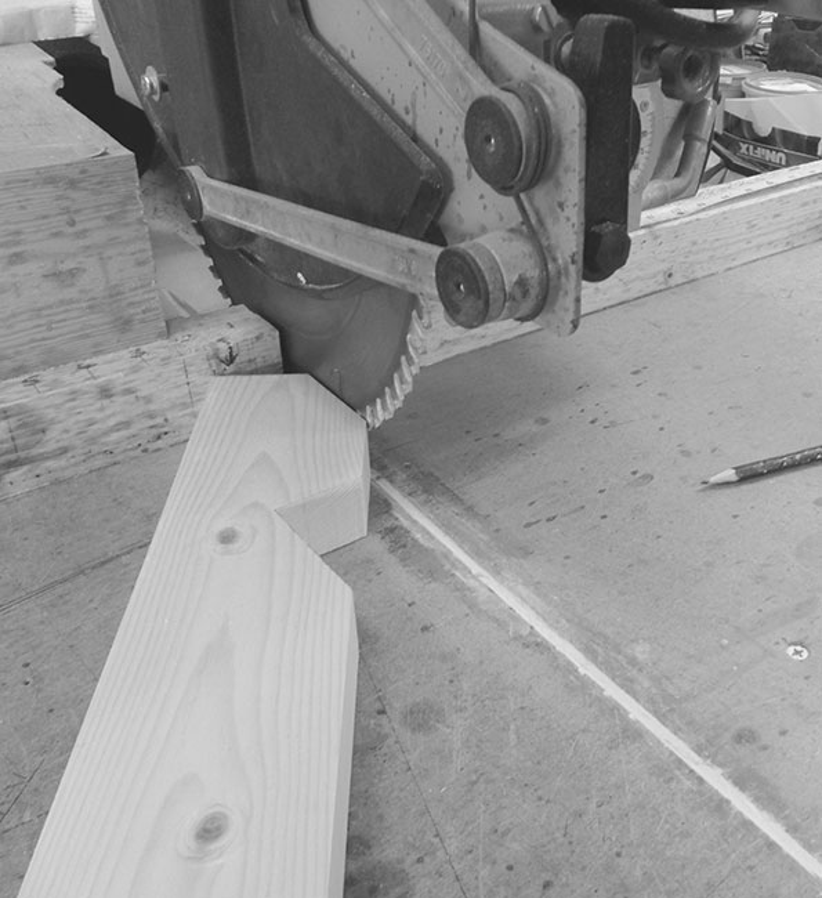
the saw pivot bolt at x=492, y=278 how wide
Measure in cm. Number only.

3.8

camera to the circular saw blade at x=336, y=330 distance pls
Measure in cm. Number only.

78.5

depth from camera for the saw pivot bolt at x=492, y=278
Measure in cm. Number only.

61.1

